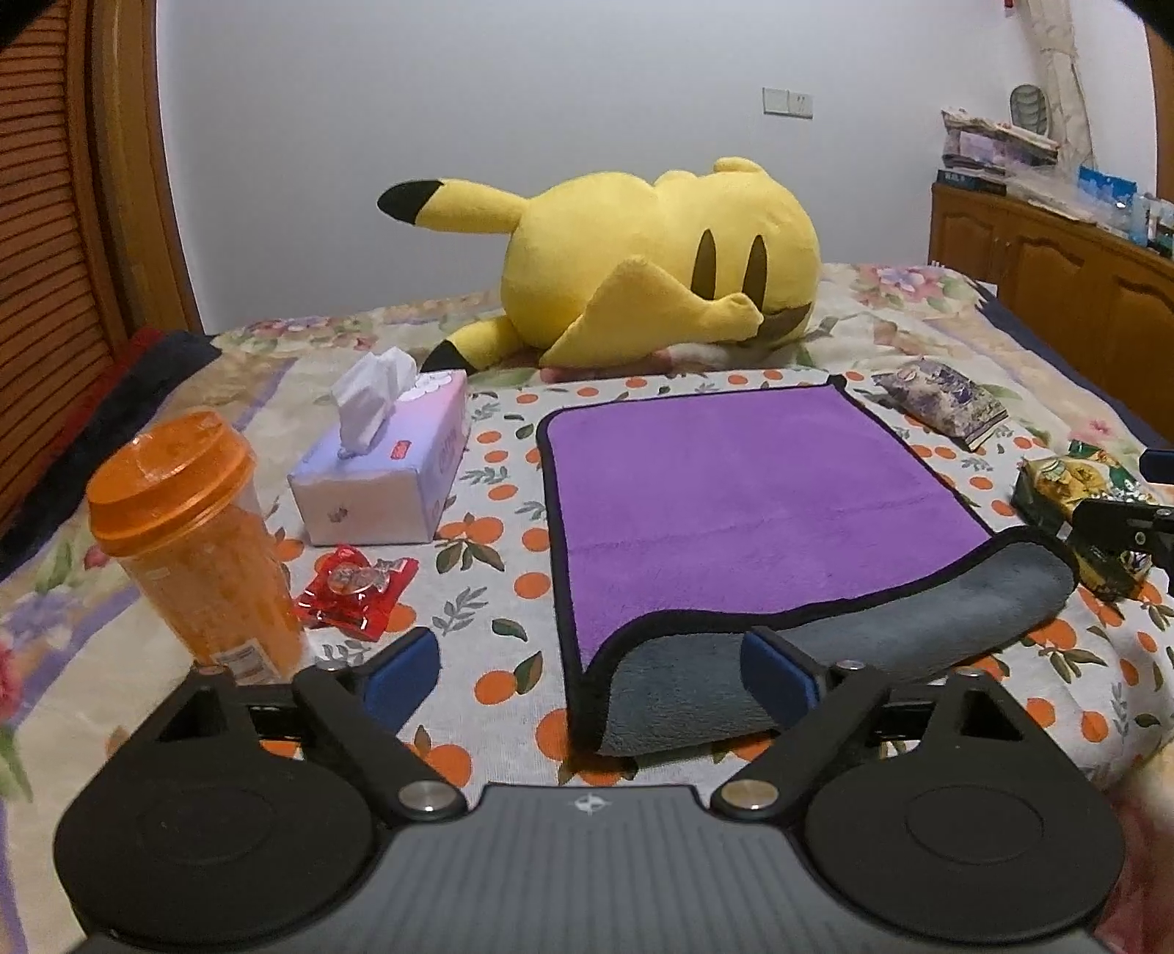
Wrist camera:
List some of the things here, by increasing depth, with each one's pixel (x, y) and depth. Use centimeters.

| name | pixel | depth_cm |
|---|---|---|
| orange lidded plastic jar | [176, 505] | 16.0 |
| red snack packet | [350, 594] | 28.0 |
| tissue box | [395, 492] | 31.4 |
| purple mat | [775, 500] | 35.1 |
| yellow pikachu plush toy | [604, 269] | 53.2 |
| light switch | [775, 102] | 128.1 |

